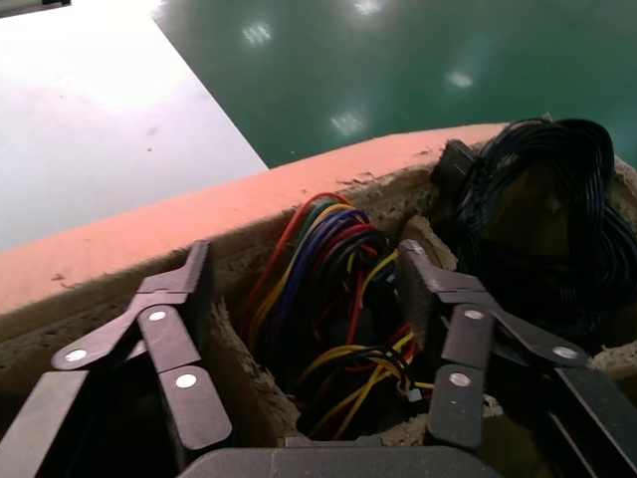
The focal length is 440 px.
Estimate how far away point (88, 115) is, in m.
0.593
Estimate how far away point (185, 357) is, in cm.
9.7
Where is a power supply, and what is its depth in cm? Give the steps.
Pixel: (339, 299)
Opposite edges: (281, 236), (393, 410)
Size in the image = √((393 − 281)² + (410 − 236)²) = 207 px
Actual size ≈ 7.8 cm
Depth = focal length × actual size / size in the image = 440 × 7.8 / 207 = 16.6 cm
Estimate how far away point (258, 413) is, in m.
0.155
